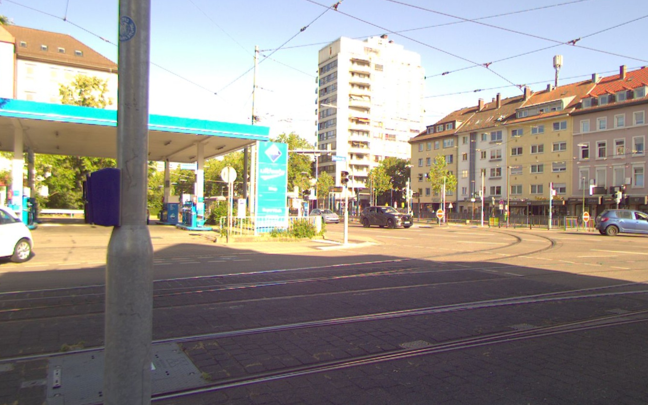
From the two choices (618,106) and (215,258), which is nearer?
(215,258)

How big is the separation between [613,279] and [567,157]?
199ft

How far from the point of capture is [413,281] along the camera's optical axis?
27.9 ft

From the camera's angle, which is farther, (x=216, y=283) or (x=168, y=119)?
(x=168, y=119)

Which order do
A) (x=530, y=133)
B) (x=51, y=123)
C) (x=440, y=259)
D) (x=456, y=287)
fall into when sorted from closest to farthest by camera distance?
1. (x=456, y=287)
2. (x=440, y=259)
3. (x=51, y=123)
4. (x=530, y=133)

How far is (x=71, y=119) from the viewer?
20348 mm

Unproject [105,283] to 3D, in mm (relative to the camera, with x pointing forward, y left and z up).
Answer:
(7923, 3619, -1291)

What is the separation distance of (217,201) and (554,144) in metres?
50.4

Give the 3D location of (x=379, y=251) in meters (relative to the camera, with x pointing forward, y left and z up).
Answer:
(14.46, -1.69, -1.44)

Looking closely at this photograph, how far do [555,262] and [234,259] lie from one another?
319 inches

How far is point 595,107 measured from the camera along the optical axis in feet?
196

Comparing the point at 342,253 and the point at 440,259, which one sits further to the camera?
the point at 342,253

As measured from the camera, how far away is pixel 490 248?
49.8 ft

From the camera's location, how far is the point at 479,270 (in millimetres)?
10167

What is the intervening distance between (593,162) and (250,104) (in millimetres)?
48043

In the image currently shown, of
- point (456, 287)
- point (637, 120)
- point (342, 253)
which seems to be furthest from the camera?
point (637, 120)

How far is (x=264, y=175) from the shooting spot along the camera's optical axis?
19.8m

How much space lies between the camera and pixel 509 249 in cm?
1490

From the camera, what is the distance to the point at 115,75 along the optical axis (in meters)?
1.60

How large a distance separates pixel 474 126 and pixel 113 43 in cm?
7957

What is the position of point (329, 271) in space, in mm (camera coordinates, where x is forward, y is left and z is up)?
(9824, -119, -1365)

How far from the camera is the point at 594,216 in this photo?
2703cm

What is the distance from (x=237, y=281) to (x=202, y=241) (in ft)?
29.7
